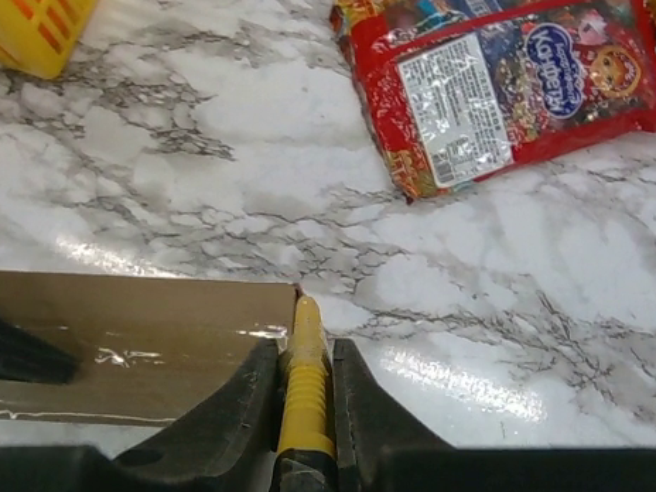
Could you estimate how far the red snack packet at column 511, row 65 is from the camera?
41.3 cm
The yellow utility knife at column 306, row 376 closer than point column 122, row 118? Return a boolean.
true
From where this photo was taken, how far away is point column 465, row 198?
43.7 cm
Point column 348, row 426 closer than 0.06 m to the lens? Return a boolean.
false
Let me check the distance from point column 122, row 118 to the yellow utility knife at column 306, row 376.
39.4 cm
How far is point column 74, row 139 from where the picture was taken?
44.9 cm
